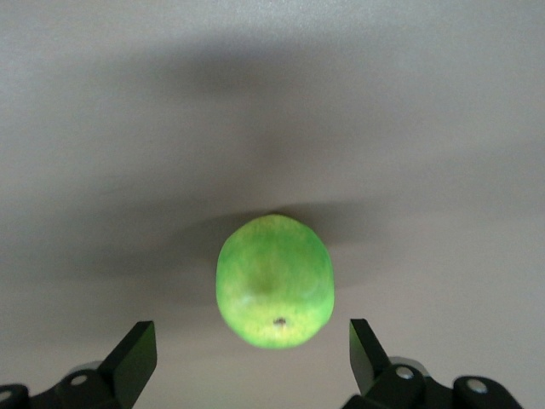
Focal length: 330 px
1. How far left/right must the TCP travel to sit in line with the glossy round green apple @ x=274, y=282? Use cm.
right 1.1
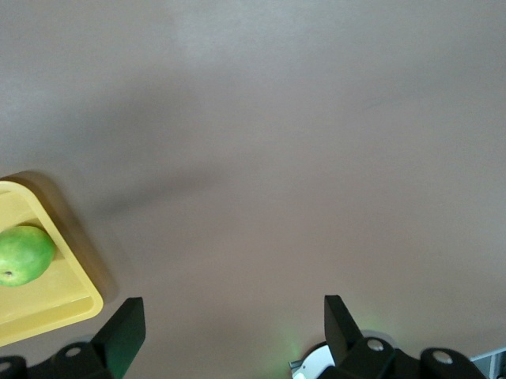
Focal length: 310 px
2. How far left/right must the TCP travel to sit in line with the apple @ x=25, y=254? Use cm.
left 30.1
